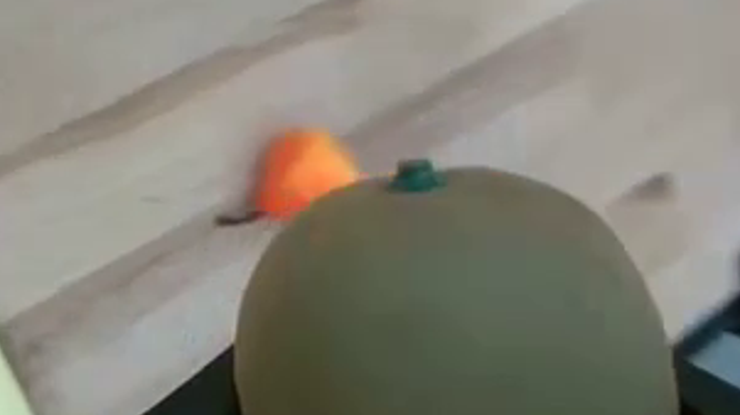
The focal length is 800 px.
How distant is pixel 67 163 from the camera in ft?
0.840

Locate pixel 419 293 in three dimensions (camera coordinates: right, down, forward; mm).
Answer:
(5, 8, 76)

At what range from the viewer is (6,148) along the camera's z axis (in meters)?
0.247

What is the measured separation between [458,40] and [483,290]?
25.6cm

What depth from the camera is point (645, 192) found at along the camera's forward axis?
385mm

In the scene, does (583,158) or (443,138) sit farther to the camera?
(583,158)

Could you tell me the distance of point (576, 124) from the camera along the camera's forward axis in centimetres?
35.7

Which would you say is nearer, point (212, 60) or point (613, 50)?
point (212, 60)

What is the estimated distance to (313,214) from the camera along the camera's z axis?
0.089 meters

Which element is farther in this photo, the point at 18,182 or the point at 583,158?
the point at 583,158

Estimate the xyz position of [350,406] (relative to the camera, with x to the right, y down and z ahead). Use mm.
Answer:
(-2, 19, 75)

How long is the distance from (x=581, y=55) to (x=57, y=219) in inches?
8.95

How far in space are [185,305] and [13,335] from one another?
5.7 centimetres

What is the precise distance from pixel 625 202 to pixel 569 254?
0.315 m

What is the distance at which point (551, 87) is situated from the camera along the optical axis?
0.346 meters

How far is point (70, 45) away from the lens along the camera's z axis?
0.824ft

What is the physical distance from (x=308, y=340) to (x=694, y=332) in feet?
1.281

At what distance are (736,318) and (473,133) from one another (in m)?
0.213

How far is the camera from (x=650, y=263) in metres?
0.395

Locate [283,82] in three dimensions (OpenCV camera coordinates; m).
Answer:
(-0.031, -0.045, 0.287)

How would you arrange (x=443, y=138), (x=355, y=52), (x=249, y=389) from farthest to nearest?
(x=443, y=138), (x=355, y=52), (x=249, y=389)

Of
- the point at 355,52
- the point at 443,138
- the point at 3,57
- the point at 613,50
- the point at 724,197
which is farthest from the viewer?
the point at 724,197

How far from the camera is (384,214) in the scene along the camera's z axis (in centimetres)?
8.3
